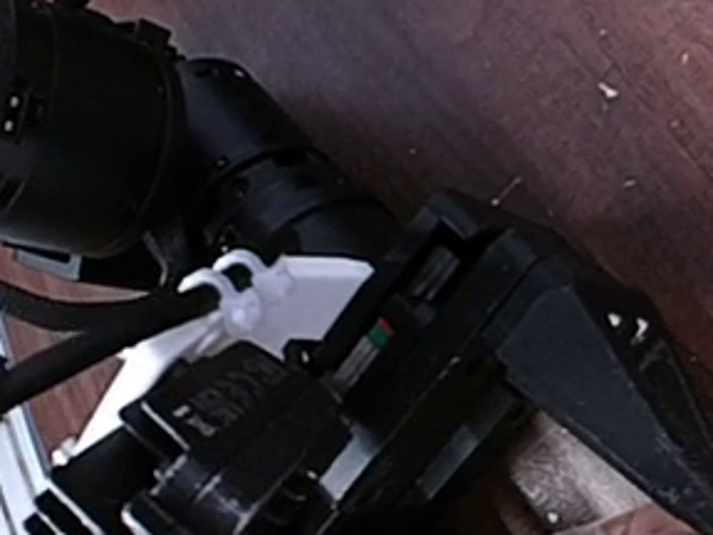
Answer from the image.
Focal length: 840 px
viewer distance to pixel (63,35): 171 millimetres.
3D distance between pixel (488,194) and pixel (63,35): 126 millimetres.
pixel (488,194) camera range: 239 millimetres.
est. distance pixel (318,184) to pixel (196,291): 85 millimetres.
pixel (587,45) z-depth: 225 millimetres.
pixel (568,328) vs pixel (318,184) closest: Pixel (568,328).
